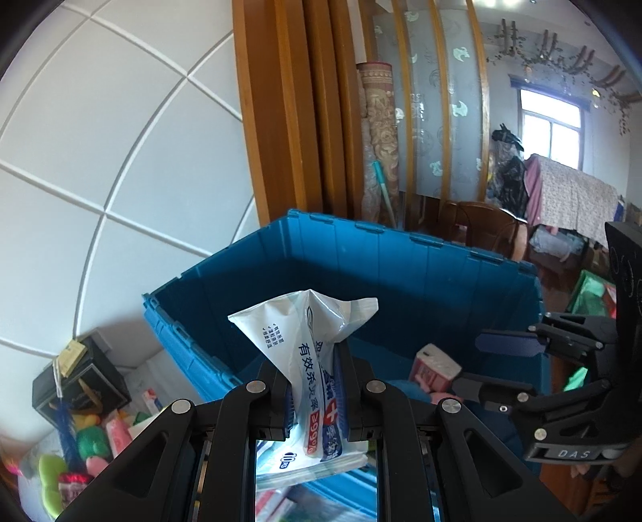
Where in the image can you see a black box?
(80, 382)

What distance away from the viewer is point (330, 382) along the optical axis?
3.88 inches

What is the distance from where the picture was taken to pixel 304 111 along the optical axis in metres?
0.631

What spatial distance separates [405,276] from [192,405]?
1.540 feet

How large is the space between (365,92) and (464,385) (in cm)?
119.7

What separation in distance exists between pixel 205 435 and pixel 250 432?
1.6 cm

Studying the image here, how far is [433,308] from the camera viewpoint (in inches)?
18.40

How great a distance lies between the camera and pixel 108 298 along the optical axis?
0.488 m

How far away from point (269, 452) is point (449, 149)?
143.2 cm

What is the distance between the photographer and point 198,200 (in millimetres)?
639

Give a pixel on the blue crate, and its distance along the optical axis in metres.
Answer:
(361,249), 0.518 metres

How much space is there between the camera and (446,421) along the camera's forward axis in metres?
0.058

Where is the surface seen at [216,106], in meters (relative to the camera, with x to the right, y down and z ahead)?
(-0.297, -0.497, 0.563)

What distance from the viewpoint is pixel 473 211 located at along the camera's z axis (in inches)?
35.26

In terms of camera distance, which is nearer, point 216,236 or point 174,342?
point 174,342

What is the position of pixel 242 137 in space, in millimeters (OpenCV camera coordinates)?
(-236, -434, 673)

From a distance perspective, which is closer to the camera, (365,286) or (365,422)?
(365,422)

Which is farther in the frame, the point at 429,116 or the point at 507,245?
the point at 429,116

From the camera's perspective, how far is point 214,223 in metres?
0.706

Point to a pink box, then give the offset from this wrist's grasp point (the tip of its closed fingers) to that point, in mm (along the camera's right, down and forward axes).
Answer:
(435, 368), offset (222, 138, 269)
